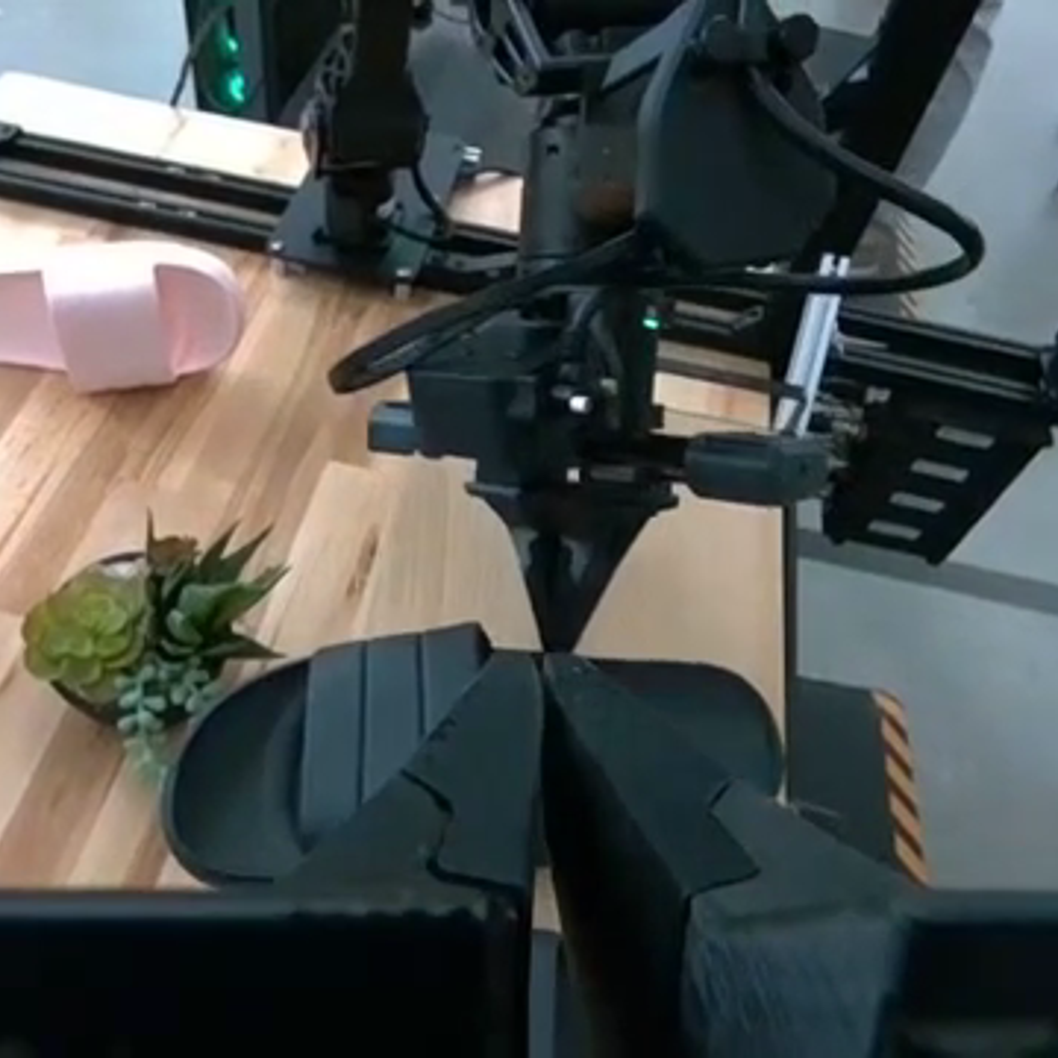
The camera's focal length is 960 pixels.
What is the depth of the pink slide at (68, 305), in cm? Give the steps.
Actual size ~ 9.5 cm
Endpoints: (64, 249), (74, 387)
Size in pixels = sqrt((74 - 64)**2 + (387 - 249)**2) = 138 px
Distance = focal length * actual size / size in pixels = 960 * 9.5 / 138 = 66.1 cm
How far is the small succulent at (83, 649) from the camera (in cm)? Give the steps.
Actual size ~ 6.9 cm
Endpoints: (83, 571), (83, 697)
Size in pixels = 697 - 571 = 126 px
Distance = focal length * actual size / size in pixels = 960 * 6.9 / 126 = 52.6 cm
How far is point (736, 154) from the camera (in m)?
0.302
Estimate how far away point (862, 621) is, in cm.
178.3
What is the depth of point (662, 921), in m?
0.060
